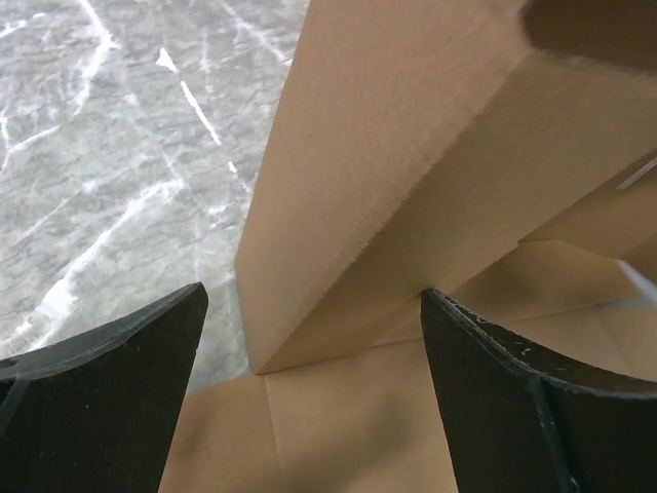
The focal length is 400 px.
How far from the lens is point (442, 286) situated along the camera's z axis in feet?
0.49

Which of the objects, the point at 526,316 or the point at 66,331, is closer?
the point at 66,331

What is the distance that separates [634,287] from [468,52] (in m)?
0.35

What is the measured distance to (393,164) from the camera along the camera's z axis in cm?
8.3

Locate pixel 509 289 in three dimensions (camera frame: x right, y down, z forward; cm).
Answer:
(12.7, 2.8, 27.9)

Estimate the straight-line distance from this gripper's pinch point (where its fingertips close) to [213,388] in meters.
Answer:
0.08

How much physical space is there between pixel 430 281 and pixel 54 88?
255mm

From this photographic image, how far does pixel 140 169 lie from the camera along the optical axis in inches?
9.27

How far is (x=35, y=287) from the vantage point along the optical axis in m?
0.19

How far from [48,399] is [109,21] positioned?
0.32m

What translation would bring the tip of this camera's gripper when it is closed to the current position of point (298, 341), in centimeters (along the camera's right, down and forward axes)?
(-0.6, 1.9, 1.2)

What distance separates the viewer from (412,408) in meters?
0.21

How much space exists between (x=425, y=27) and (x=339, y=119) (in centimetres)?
3.5

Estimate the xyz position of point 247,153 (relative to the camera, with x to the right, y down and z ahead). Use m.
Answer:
(-0.053, -0.064, 0.268)

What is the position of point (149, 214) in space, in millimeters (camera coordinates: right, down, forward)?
(-99, -19, 223)

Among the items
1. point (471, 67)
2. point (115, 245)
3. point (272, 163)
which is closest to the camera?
point (471, 67)

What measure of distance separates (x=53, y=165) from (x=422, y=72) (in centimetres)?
22.4

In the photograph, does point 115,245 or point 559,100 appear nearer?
point 559,100

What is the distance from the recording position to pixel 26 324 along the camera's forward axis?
0.18m

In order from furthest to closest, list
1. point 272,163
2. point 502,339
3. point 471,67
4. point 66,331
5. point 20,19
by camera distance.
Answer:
point 20,19
point 66,331
point 272,163
point 502,339
point 471,67

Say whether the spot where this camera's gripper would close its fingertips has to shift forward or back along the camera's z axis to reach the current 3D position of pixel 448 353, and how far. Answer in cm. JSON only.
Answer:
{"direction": "back", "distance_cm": 3.2}

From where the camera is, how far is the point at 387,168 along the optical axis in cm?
8.5

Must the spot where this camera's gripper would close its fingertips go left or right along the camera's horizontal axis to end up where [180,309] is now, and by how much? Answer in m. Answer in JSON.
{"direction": "left", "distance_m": 0.041}

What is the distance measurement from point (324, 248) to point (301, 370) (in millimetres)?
109

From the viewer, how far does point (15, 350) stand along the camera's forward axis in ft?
0.56

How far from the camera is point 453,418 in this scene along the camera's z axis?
112mm
